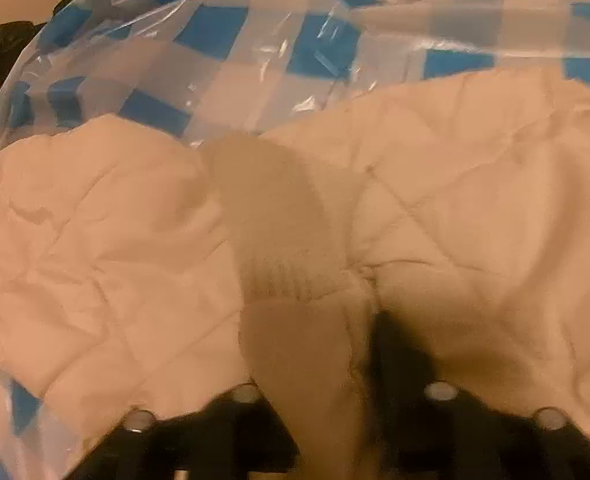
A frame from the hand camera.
how far away is the spot at pixel (319, 448) from the camera in this shot
I need it in centimetres. Leave out the unit.
9.6
Work out which of the spot at pixel (565, 63) and the spot at pixel (124, 21) is closer to the camera.
spot at pixel (565, 63)
Please tell me the depth of the spot at pixel (551, 214) as seen from the camera. I need it in centimetres. Leave out the unit.
11.4
How far away from the viewer does the spot at pixel (69, 81) sit, in centimetres? Leave out the unit.
24.5
